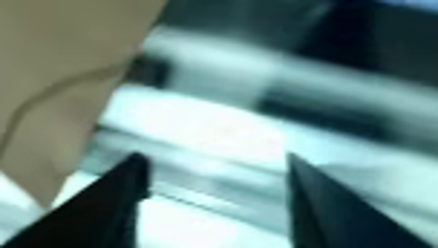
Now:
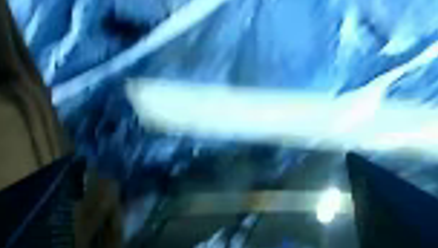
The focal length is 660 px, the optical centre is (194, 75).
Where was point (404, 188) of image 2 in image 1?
on the gripper
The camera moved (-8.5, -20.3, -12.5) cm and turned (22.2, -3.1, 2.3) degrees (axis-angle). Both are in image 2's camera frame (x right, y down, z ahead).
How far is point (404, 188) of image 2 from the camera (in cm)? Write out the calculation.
Match in image 1: it moves with the camera, so can't triangulate
Depth by eye ≈ 14.2 cm
